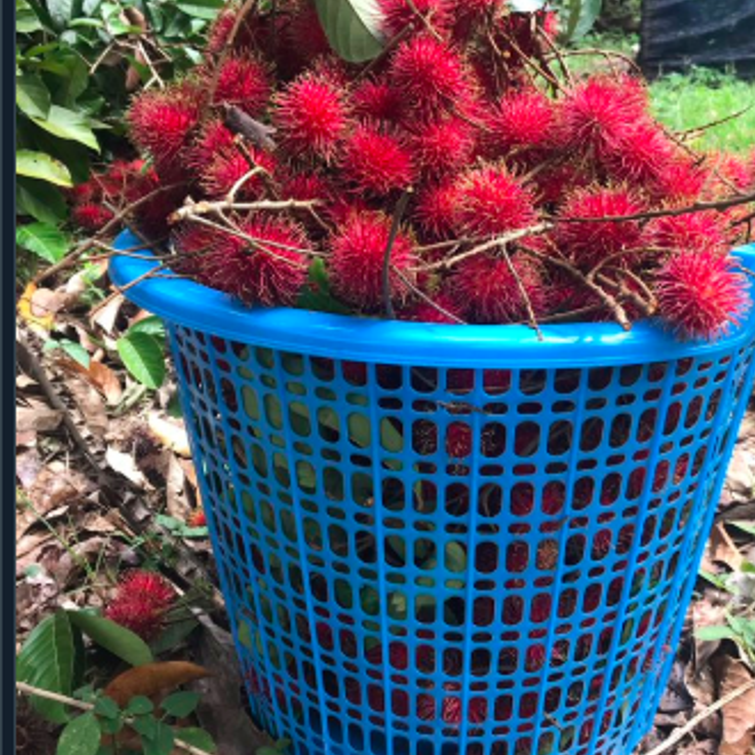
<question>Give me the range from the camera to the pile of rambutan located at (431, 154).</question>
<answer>888 mm or so.</answer>
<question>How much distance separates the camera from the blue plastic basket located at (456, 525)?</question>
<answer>It's about 891 mm away.</answer>
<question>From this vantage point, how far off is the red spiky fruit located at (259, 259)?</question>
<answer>It's about 836 mm away.</answer>
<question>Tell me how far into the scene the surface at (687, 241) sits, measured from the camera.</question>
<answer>About 856 mm from the camera.</answer>
